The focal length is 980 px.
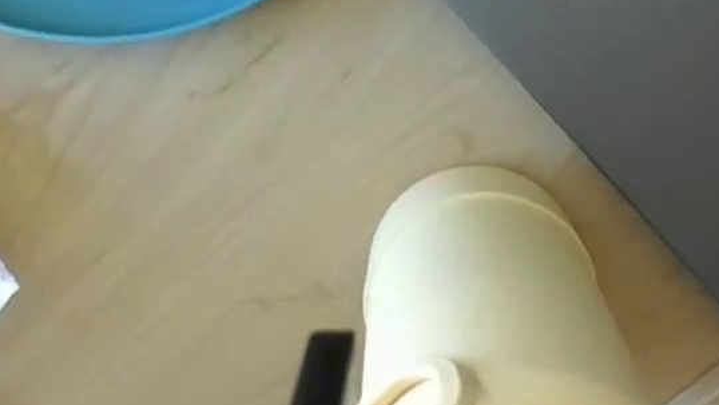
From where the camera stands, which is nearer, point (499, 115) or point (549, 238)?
point (549, 238)

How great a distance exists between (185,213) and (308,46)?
0.09 m

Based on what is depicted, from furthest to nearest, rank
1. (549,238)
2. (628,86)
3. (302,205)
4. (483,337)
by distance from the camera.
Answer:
1. (302,205)
2. (628,86)
3. (549,238)
4. (483,337)

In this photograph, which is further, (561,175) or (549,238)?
(561,175)

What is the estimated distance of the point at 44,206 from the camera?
433 mm

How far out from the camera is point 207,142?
1.387 feet

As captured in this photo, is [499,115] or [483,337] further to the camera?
[499,115]

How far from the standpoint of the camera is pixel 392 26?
15.98 inches

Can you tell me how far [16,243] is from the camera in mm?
438

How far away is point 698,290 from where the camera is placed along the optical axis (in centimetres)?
43.5

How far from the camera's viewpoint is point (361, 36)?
408 mm

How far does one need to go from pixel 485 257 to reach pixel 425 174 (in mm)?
112

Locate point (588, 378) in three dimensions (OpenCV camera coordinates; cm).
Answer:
(6.0, 4.6, 25.0)

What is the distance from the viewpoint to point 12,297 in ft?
1.46

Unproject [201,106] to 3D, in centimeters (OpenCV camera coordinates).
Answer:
(-6.5, -4.0, 41.8)

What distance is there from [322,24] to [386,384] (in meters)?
0.20

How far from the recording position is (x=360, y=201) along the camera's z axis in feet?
1.41

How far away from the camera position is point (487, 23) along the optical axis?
39.5cm

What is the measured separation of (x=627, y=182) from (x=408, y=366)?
0.19 metres

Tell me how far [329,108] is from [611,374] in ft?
0.65

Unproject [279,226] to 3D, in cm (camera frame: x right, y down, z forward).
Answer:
(-3.4, 1.1, 43.3)

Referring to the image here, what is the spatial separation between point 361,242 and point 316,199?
1.09 inches

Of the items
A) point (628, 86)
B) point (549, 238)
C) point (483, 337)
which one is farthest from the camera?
point (628, 86)
